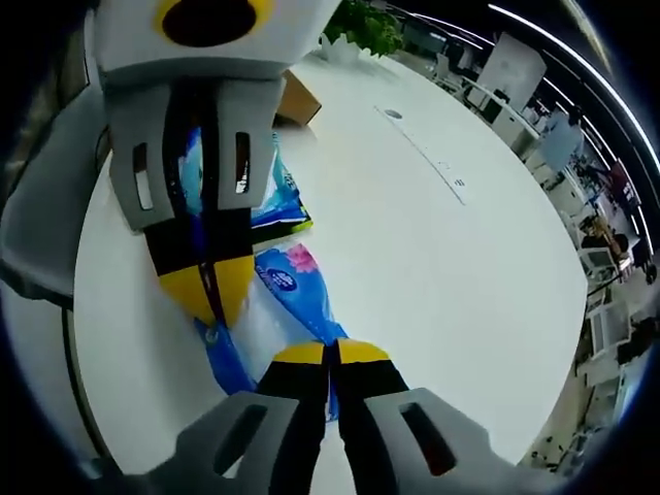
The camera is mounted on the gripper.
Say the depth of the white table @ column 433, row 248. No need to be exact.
Close to 24cm.

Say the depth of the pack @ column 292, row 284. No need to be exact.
Close to 14cm.

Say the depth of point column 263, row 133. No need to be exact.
Close to 8cm.

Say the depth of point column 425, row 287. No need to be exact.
Close to 21cm.

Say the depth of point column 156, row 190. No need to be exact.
Close to 6cm.

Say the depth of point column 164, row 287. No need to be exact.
Close to 8cm.

